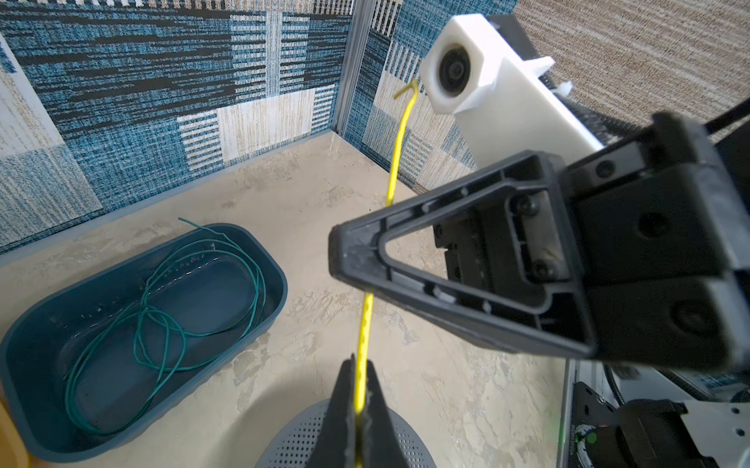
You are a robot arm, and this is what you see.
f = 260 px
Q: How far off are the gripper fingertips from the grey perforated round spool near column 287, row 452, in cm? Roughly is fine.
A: 22 cm
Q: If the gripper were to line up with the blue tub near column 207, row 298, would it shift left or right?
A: left
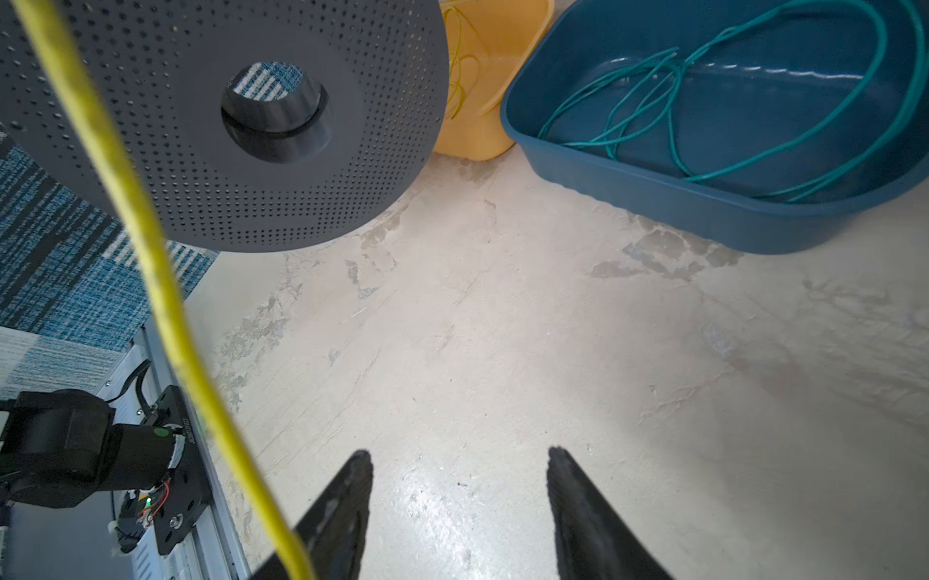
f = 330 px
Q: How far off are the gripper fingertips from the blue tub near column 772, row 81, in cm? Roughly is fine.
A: 34 cm
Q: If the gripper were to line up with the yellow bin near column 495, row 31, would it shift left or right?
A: right
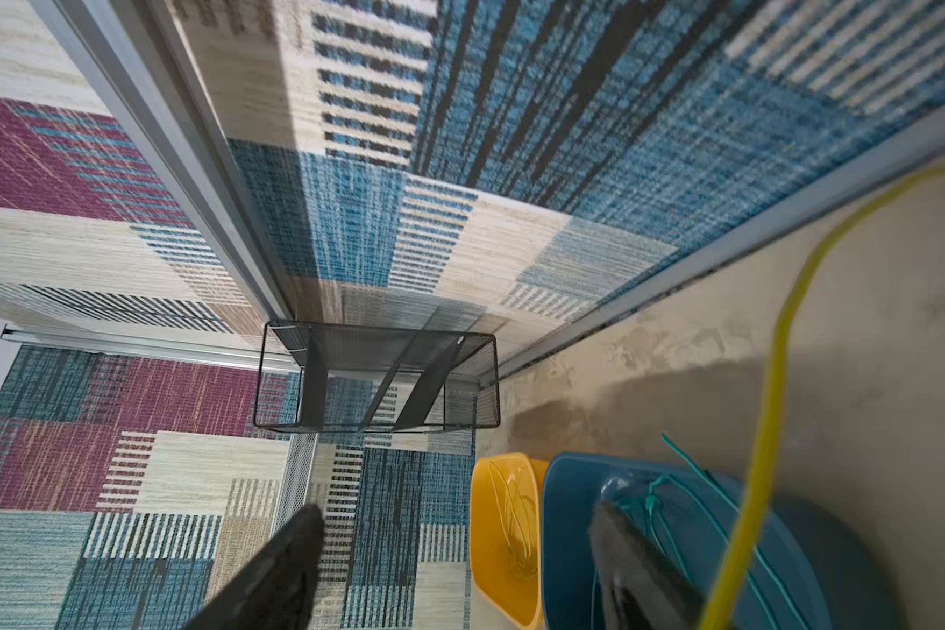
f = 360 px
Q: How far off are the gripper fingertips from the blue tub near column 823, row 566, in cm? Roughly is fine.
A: 17 cm
